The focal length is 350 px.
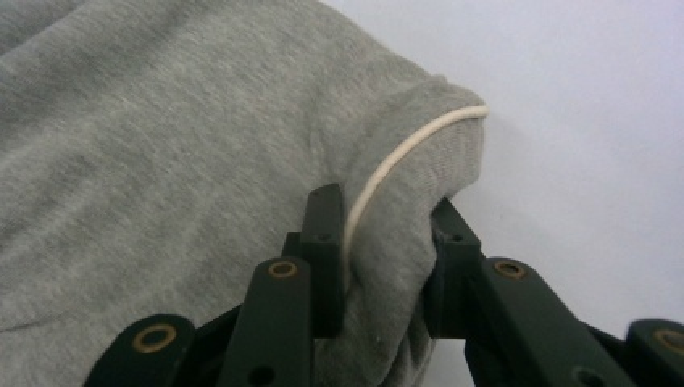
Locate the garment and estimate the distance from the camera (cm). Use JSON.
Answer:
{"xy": [163, 145], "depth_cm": 12.4}

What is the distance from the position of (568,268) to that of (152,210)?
0.474ft

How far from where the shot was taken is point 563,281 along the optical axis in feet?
0.393

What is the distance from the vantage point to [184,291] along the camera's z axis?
0.361 ft

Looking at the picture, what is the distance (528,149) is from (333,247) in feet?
0.317

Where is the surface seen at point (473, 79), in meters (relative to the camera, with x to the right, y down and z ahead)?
(0.053, -0.046, 0.141)

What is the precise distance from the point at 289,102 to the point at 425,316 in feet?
0.275

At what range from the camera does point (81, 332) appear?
0.354ft

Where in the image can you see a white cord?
(400,152)

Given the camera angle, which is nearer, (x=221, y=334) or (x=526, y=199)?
(x=221, y=334)

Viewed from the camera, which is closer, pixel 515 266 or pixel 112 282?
pixel 515 266

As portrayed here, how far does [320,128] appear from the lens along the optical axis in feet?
0.398

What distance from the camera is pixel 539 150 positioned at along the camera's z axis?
132 millimetres

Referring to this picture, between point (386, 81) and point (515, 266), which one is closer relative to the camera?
point (515, 266)

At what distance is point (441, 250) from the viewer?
7.6 cm

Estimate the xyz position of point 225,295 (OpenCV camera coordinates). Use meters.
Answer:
(-0.036, 0.032, 0.109)

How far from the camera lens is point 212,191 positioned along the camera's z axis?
0.119 m

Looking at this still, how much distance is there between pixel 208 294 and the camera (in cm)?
10.9

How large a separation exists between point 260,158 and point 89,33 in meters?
0.080
